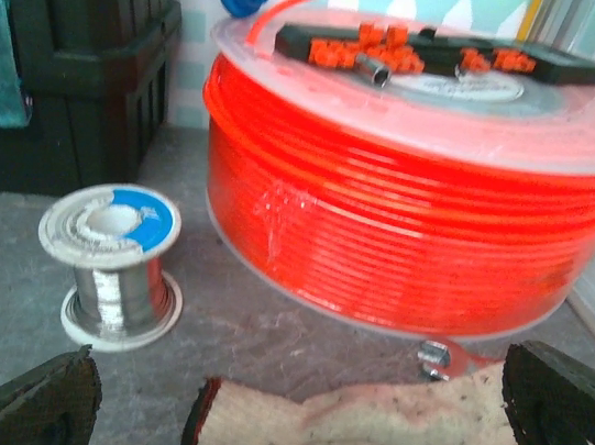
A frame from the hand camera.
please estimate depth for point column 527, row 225 about 212 mm
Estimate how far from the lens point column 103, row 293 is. about 201 mm
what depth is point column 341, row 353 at about 238 mm
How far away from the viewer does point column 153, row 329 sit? about 226 mm
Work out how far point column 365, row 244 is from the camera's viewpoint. about 223 mm
